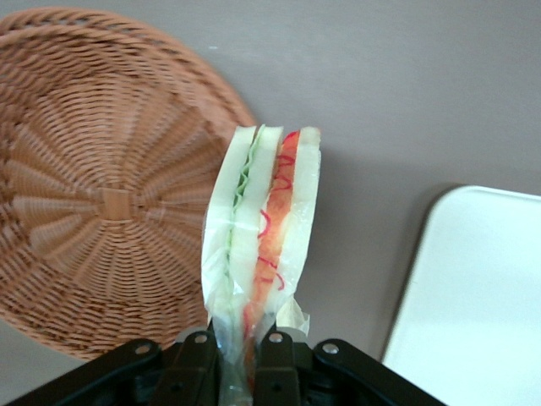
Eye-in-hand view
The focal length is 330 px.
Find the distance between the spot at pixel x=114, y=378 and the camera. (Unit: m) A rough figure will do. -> 0.10 m.
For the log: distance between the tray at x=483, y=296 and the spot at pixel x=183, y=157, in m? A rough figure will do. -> 0.31 m.
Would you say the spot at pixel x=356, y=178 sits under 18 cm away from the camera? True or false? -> False.
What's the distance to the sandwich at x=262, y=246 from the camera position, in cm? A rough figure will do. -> 14 cm.
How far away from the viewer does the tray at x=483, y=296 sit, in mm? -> 316 mm.
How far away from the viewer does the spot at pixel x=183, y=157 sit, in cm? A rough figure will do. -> 28 cm.
